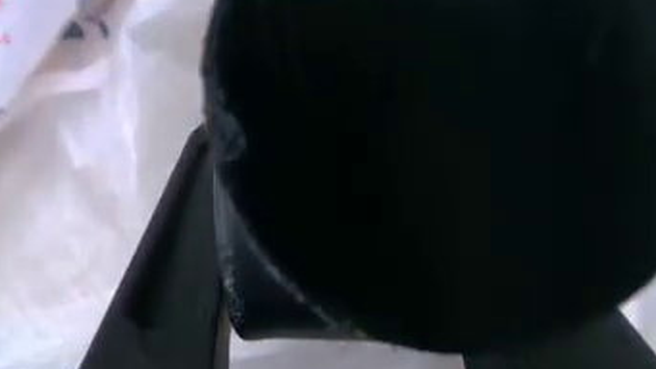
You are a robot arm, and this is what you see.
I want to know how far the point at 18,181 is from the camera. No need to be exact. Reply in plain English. Roughly 172 millimeters.
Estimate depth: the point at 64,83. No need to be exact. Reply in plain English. The depth is 172 millimeters.
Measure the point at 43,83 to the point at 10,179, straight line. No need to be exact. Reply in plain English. The distance is about 29 millimeters.
